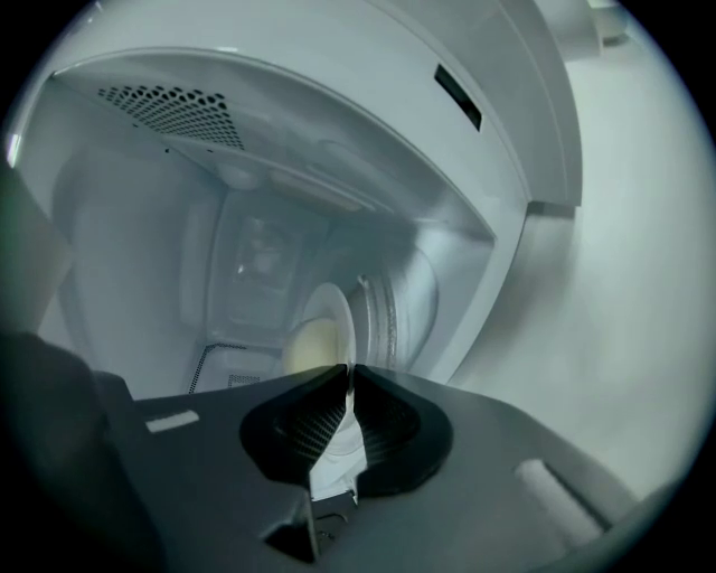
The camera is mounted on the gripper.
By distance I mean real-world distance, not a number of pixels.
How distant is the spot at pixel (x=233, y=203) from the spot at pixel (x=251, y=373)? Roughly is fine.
Approx. 12 in.
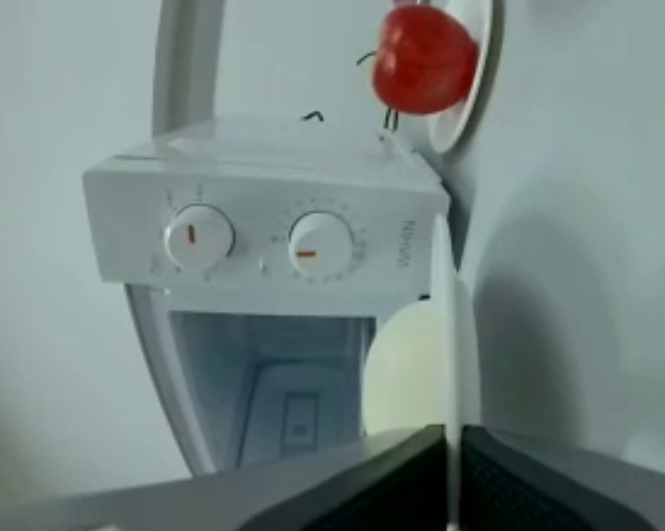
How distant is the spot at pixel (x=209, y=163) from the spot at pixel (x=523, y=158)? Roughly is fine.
Approx. 7 in.
